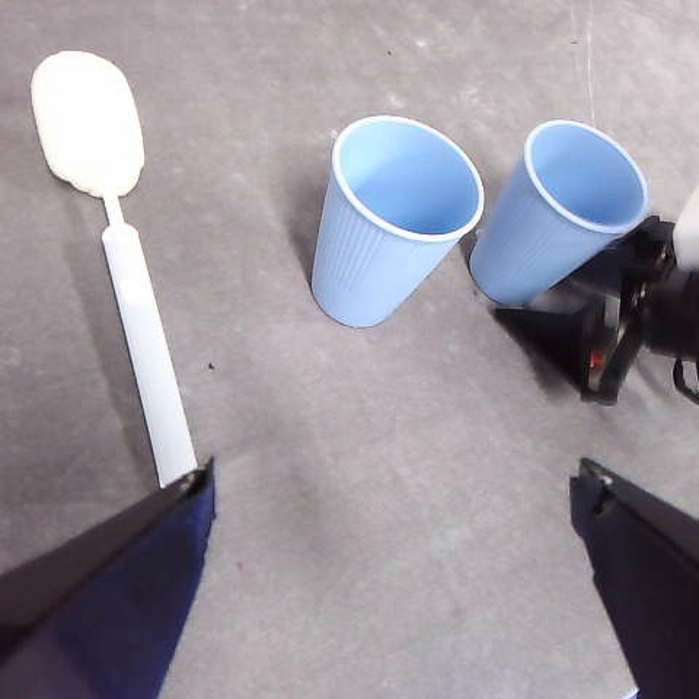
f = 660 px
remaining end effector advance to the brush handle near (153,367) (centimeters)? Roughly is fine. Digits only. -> 20
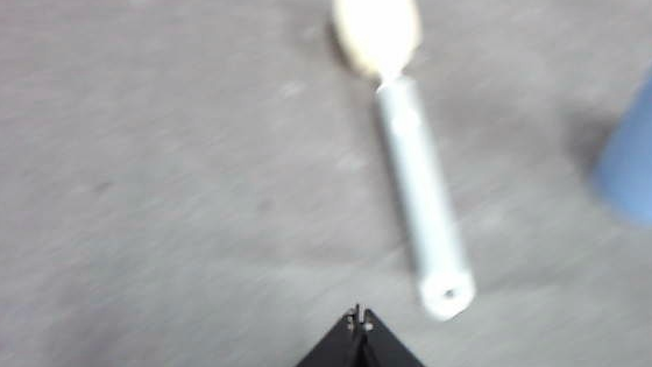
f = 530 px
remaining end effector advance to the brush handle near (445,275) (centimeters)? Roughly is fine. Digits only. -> 11
